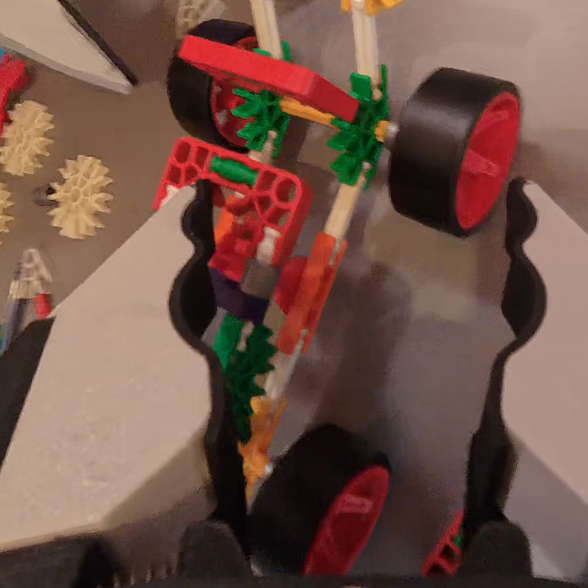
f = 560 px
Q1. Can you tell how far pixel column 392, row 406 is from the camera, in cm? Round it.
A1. Estimated at 18 cm.

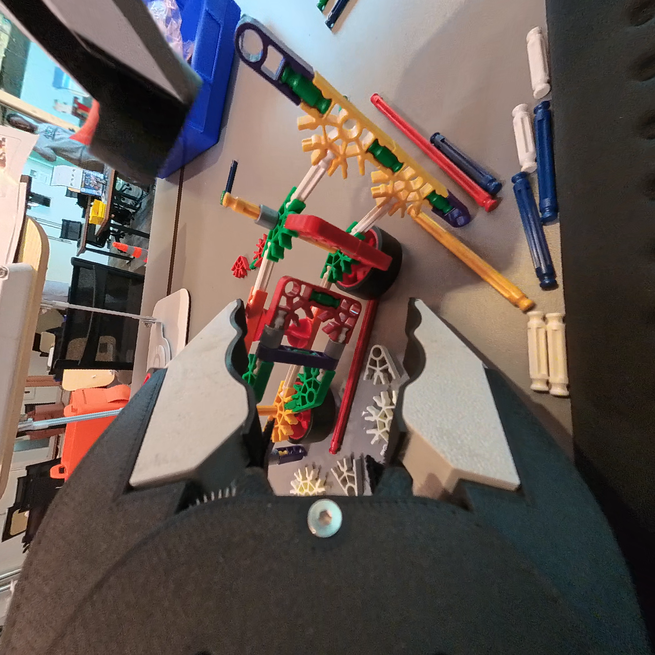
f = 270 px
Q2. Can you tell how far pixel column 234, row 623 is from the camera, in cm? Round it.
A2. Estimated at 4 cm.

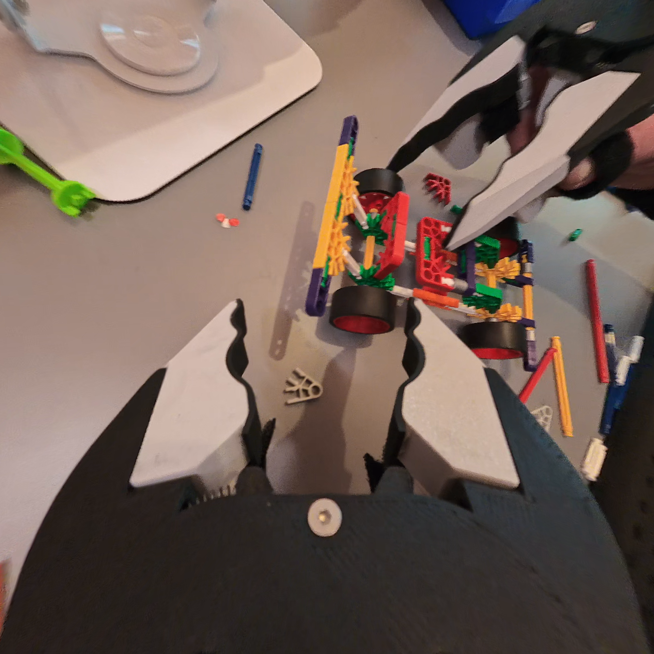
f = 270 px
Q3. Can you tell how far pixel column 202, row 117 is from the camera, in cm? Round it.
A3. Estimated at 20 cm.

